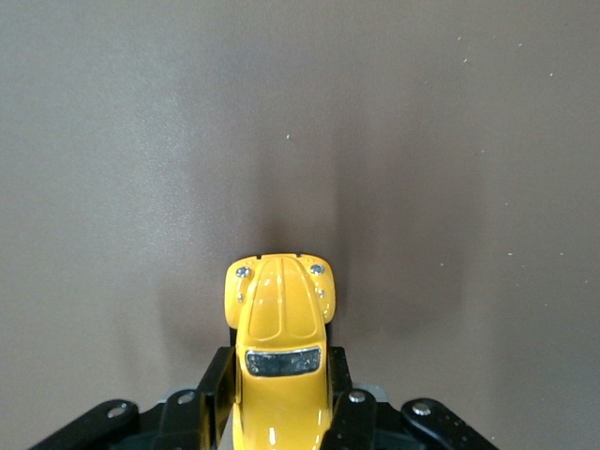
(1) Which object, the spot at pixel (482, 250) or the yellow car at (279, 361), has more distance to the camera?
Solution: The spot at pixel (482, 250).
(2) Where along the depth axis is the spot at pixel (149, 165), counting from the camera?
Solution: 0.15 meters.
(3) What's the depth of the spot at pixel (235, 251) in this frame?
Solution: 0.16 meters.
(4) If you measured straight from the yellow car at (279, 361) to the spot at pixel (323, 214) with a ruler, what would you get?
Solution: 0.07 meters.
